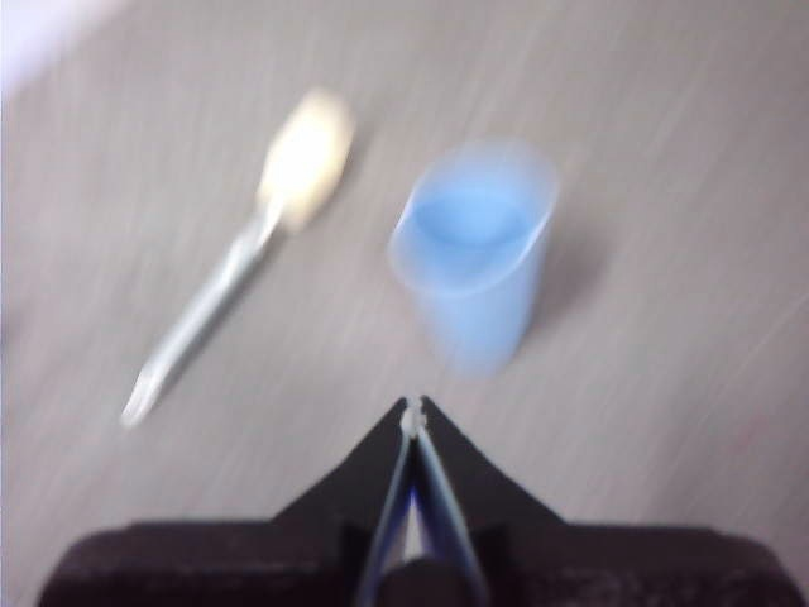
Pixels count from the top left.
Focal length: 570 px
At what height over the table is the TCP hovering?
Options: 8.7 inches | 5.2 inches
8.7 inches
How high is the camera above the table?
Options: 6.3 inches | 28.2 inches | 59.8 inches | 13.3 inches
13.3 inches
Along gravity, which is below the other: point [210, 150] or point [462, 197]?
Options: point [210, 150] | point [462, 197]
point [210, 150]
